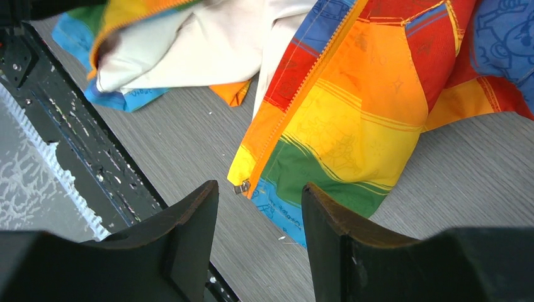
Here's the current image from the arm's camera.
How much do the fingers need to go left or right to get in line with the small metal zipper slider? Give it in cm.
2 cm left
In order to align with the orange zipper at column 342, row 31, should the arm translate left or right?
Right
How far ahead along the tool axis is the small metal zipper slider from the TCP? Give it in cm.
8 cm
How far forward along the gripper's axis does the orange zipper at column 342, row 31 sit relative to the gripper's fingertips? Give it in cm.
13 cm
